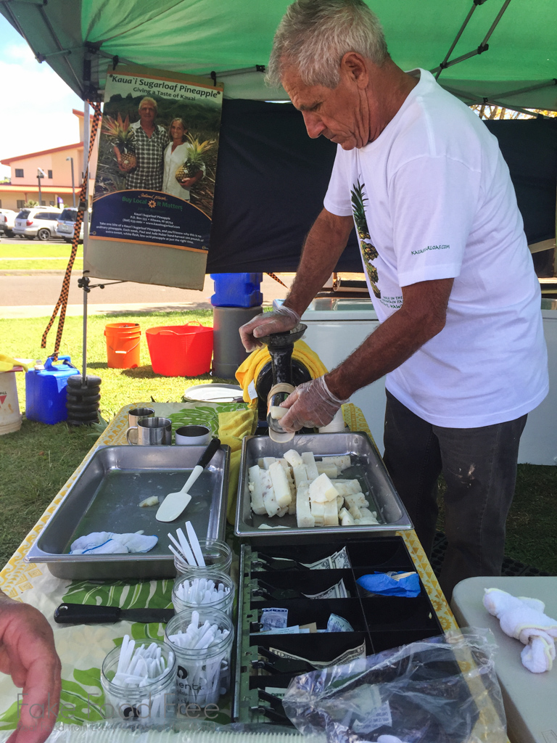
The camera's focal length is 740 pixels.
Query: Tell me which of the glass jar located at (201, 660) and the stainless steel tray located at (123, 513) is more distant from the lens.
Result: the stainless steel tray
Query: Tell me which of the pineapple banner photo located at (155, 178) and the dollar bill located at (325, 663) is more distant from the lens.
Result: the pineapple banner photo
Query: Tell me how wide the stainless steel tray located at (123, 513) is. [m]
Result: 0.29 m
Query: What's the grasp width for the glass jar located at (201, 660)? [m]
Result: 0.07 m
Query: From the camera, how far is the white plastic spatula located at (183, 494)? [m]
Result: 1.49 m
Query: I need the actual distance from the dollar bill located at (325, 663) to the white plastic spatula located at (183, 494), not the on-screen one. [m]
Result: 0.52 m
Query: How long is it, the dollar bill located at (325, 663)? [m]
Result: 0.14 m
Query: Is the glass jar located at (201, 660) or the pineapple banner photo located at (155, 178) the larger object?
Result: the pineapple banner photo
